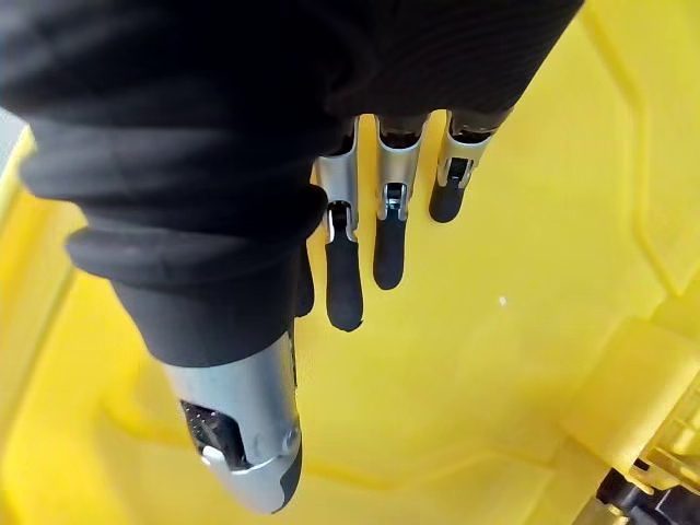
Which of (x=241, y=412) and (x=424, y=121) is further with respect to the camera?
(x=424, y=121)

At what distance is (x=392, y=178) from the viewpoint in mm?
129

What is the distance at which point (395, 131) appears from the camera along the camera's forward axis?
113 millimetres

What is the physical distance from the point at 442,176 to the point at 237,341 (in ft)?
0.370

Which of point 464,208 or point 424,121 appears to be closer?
point 424,121

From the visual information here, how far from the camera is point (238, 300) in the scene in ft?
0.180

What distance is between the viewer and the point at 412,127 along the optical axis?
0.113m

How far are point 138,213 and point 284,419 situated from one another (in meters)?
0.050

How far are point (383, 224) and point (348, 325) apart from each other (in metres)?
0.045

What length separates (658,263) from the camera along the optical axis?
0.608 ft

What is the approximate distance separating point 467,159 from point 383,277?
5.7cm

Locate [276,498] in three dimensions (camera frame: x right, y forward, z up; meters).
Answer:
(-0.015, 0.076, -0.052)

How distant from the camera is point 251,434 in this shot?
0.068 meters

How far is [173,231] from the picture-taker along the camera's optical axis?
0.163 ft

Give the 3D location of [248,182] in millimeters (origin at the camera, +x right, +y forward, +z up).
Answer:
(-13, 47, 13)

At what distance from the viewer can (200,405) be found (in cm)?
6.4

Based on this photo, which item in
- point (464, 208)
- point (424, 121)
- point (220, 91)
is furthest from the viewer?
point (464, 208)

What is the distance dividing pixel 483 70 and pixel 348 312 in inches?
3.78

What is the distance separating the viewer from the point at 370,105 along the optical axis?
0.237 feet

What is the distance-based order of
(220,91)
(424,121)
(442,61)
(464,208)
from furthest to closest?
(464,208) → (424,121) → (442,61) → (220,91)

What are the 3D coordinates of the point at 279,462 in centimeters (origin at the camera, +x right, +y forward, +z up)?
(-1.4, 7.3, -4.2)

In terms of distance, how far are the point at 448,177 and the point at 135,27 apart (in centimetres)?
11.9

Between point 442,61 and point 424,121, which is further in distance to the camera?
point 424,121
